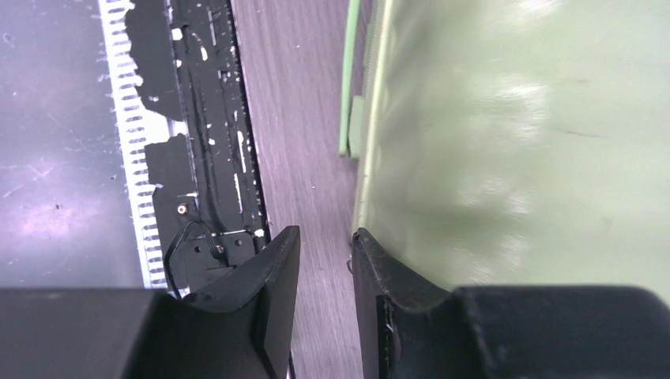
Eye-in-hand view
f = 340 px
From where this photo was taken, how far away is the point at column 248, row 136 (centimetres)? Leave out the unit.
33.8

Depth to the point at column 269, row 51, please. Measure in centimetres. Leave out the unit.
33.7

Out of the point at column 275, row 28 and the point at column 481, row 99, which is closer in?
point at column 481, row 99

